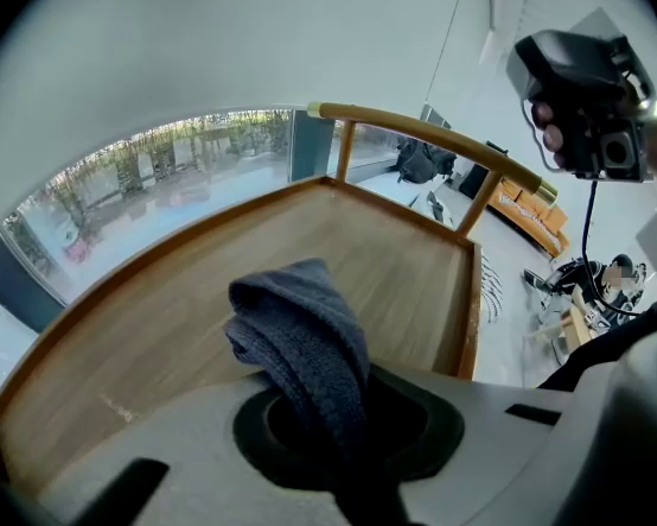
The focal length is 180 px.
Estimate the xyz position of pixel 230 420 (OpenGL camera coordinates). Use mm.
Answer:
(-35, -55, -46)

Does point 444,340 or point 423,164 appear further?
point 423,164

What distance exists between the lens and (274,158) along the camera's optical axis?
2.020 feet

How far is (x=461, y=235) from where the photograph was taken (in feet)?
0.744

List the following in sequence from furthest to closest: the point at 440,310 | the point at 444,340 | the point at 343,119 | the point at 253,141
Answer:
the point at 253,141 → the point at 343,119 → the point at 440,310 → the point at 444,340

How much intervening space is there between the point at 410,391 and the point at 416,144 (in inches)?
56.53

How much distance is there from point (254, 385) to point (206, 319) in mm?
85

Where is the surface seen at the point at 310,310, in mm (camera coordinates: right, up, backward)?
(-8, -21, -78)

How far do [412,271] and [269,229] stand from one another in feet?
0.560

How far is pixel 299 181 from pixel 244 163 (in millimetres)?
406

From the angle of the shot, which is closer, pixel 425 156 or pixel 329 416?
pixel 329 416

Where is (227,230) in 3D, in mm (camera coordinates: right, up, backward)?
(-120, 38, -198)

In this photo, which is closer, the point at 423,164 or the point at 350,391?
the point at 350,391

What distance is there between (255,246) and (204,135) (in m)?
0.491

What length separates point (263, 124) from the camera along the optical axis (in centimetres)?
49.8

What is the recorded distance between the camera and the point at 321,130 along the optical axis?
0.511 metres

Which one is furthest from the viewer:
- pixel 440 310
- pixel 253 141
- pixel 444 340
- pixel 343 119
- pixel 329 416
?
pixel 253 141

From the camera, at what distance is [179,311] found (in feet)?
0.407

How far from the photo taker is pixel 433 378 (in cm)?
6.4

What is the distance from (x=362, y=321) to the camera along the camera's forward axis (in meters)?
0.141

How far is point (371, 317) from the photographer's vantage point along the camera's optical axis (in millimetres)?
143

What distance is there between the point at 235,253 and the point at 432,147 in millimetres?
2017

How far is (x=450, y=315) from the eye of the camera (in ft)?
0.485
